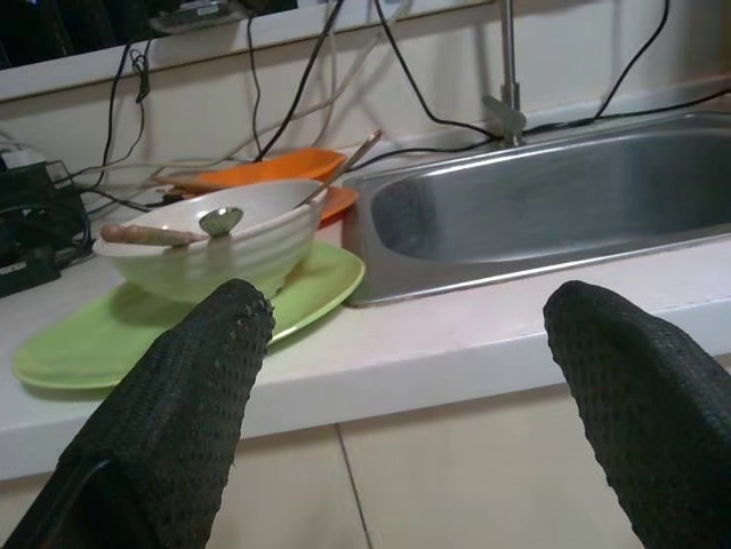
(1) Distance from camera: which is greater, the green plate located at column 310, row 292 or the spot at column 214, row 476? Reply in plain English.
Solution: Of the green plate located at column 310, row 292 and the spot at column 214, row 476, the more remote from the camera is the green plate located at column 310, row 292.
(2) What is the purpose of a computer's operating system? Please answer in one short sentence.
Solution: It manages the computer's hardware and allows other programs to run.
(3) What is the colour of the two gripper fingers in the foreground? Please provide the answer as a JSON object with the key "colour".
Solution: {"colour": "black"}
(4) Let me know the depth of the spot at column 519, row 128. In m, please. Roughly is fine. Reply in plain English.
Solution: The camera depth at the spot at column 519, row 128 is 0.66 m.
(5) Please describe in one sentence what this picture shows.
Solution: Two dark, textured gripper fingers extend towards a kitchen counter holding a bowl with utensils, several plates and a sink, with cables running along the wall behind.
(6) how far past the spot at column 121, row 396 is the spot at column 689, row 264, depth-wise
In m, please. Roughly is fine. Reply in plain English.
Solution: How much farther the spot at column 689, row 264 is than the spot at column 121, row 396 from the camera: 0.22 m.
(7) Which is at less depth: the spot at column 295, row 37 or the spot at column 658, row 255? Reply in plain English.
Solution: The spot at column 295, row 37 and the spot at column 658, row 255 differ in depth, and the closer of them is the spot at column 658, row 255.
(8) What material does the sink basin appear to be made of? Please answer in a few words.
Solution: Shiny metal, likely stainless steel
